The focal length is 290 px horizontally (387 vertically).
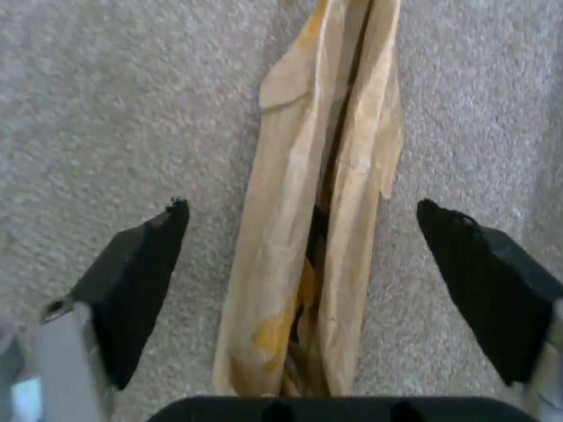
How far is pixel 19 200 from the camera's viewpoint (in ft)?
0.440

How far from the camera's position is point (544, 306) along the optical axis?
0.070 meters

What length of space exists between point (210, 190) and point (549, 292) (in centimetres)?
13.5

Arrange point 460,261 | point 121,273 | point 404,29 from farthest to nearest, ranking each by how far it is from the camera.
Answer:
point 404,29 > point 460,261 > point 121,273

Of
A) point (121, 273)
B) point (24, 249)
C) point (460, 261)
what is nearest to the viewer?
point (121, 273)

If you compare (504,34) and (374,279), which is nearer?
(374,279)

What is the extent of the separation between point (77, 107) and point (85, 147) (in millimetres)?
16

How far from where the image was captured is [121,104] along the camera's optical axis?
146 mm

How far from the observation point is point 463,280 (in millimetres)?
97

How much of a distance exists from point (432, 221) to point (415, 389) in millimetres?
96

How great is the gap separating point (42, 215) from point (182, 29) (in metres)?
0.099

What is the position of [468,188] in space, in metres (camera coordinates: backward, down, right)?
(-0.184, -0.012, 0.121)

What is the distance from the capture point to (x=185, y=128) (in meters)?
0.151

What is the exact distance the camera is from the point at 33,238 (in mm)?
134

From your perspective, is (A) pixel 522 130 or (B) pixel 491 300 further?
(A) pixel 522 130

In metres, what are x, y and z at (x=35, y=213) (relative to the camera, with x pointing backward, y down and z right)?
(-0.135, 0.000, -0.118)

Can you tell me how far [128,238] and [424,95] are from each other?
0.585 feet

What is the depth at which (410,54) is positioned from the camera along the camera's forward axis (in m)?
0.181

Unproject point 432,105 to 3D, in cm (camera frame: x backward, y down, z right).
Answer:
(-18.2, -5.2, 9.6)

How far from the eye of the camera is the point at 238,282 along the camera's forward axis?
0.144m

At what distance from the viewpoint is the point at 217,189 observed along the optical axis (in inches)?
6.02

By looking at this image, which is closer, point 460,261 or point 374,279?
point 460,261
